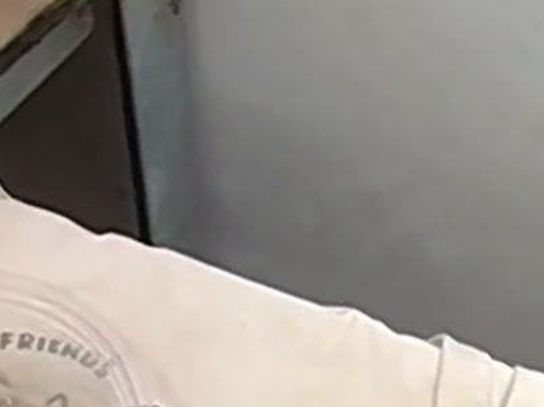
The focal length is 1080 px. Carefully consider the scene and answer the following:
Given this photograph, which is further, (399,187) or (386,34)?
(399,187)

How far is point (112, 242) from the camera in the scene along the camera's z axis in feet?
1.575

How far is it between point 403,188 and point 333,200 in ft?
0.178

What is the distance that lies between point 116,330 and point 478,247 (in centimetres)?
29.2

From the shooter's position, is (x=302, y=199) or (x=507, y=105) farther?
(x=302, y=199)

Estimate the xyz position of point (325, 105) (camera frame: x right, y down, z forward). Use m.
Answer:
(0.032, -0.059, 0.651)

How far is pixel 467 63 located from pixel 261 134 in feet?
0.528

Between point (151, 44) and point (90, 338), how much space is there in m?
0.231

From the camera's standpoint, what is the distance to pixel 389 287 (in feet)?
2.371

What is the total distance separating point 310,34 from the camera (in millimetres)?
619

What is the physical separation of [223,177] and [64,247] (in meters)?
0.249

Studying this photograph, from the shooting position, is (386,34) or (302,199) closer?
(386,34)

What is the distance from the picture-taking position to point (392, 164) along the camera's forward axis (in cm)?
65.5

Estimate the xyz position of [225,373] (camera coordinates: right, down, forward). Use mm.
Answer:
(-19, 67, 430)

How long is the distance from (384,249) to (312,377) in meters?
0.290

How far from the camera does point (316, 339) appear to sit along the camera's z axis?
1.434 ft

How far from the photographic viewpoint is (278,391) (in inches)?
16.79

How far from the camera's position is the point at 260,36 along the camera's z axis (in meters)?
0.632

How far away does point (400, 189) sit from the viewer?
26.26 inches

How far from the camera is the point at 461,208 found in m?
0.656

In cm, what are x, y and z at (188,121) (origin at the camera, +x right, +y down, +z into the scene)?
(-5.3, -5.2, 68.3)
